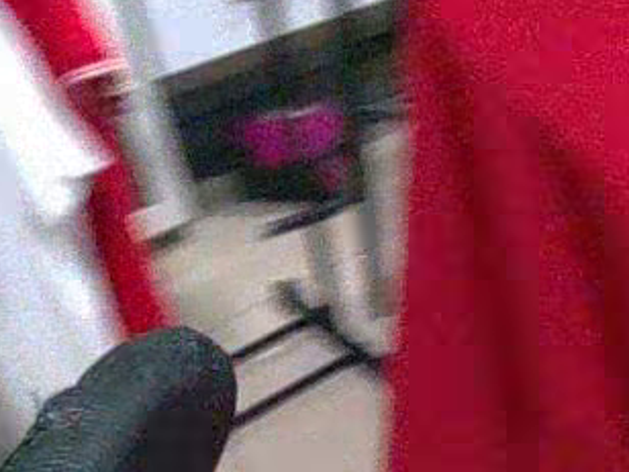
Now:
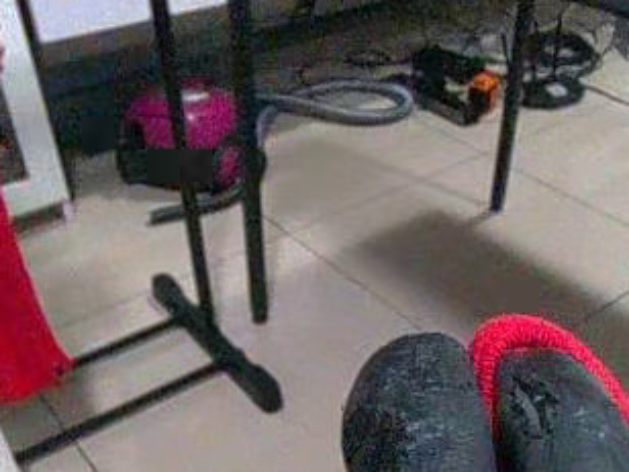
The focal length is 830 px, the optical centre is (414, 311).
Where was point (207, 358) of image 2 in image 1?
[330, 355]
